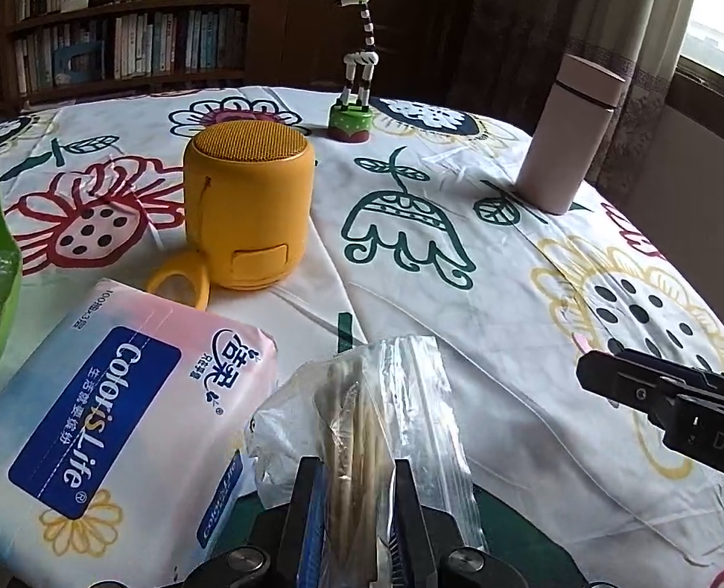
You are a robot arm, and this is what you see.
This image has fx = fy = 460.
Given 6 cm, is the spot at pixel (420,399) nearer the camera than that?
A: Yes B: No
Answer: B
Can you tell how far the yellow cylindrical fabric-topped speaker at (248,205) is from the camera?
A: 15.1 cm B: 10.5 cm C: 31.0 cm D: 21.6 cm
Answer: D
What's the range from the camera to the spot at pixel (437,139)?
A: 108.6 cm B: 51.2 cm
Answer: B
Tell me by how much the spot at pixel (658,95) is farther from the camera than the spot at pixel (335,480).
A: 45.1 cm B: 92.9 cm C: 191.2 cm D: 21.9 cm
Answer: B
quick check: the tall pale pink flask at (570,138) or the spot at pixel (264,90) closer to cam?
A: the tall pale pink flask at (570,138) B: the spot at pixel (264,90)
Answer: A
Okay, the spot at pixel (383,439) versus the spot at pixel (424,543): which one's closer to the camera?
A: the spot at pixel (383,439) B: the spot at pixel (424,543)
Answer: B
